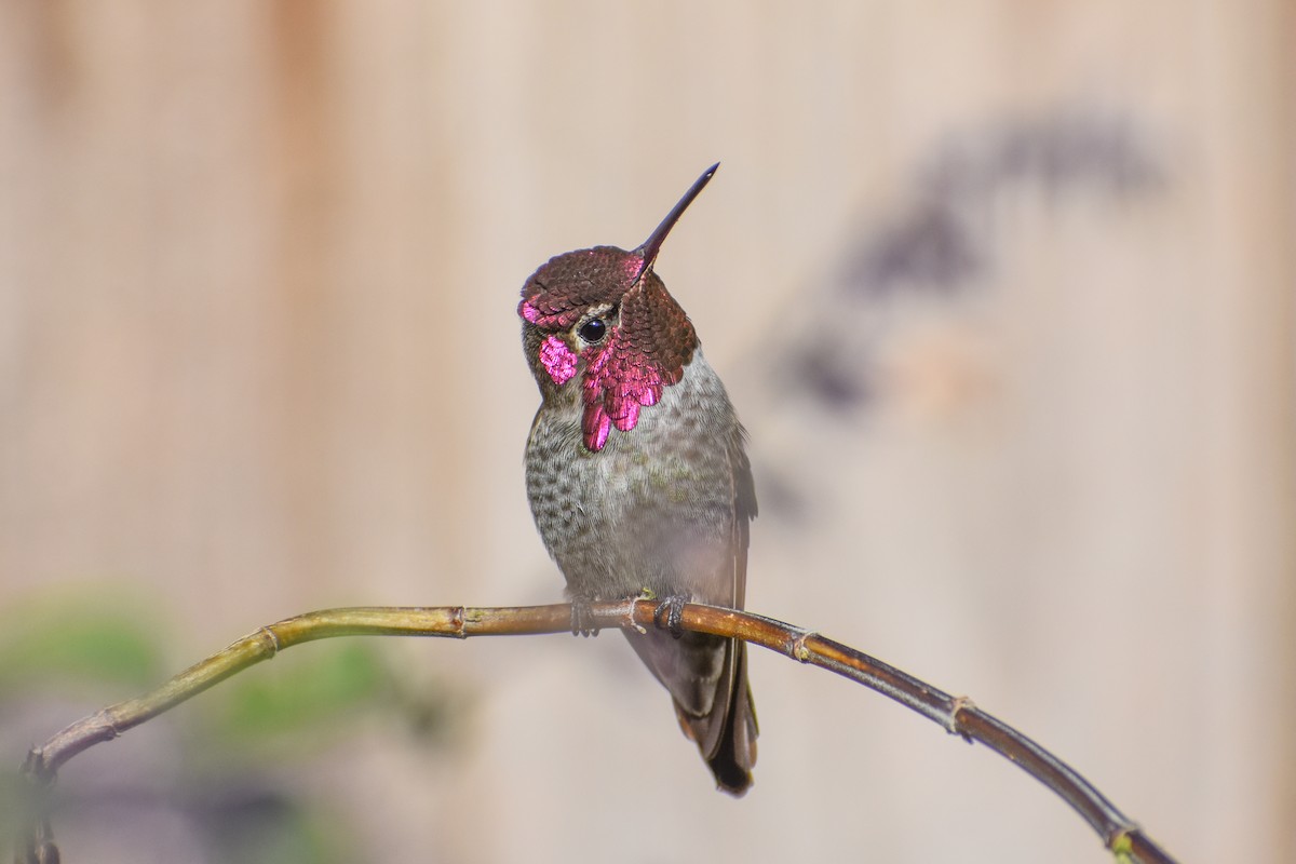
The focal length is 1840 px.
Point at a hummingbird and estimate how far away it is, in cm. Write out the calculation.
Location: (642, 474)
Endpoints: (584, 252), (725, 791)
Span in pixels = √((725 − 584)² + (791 − 252)²) = 557 px
Physical span ≈ 8.0 cm
Depth = focal length × physical span ÷ span in pixels = 1840 × 8.0 ÷ 557 = 26.4 cm
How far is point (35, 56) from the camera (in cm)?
34.6
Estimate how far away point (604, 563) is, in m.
0.278
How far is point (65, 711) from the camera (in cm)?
16.4
